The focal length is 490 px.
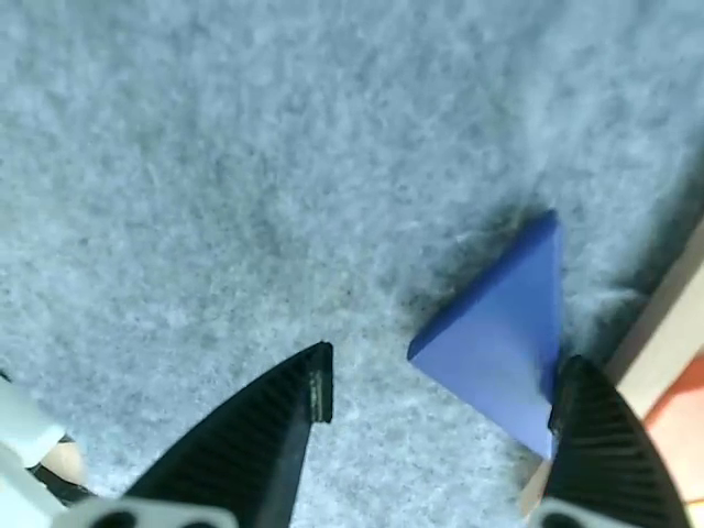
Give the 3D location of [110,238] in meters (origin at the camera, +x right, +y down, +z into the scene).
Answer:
(-0.064, -0.007, 0.125)

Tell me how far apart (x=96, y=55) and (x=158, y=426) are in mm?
108

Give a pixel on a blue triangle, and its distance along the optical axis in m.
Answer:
(501,331), 0.108 m

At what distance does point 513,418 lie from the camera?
0.390 ft

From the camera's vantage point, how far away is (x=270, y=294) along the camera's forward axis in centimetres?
12.4

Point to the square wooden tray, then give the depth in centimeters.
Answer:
(660, 319), 10.1 centimeters

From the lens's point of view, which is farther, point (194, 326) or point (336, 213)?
point (194, 326)

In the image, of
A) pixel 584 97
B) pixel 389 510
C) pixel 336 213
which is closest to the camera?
pixel 584 97

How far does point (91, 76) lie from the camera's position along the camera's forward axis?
105 mm

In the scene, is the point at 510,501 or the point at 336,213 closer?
the point at 336,213

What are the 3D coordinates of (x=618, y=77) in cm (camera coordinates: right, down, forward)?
(4.5, -3.3, 8.8)

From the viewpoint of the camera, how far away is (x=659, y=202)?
9.7cm

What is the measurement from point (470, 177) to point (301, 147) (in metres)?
0.036

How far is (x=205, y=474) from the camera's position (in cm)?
8.2

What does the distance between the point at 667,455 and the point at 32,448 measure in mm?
177

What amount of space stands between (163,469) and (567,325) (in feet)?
0.288

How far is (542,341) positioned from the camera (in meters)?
0.107

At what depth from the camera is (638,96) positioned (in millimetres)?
89

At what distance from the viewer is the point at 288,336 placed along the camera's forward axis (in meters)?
0.130
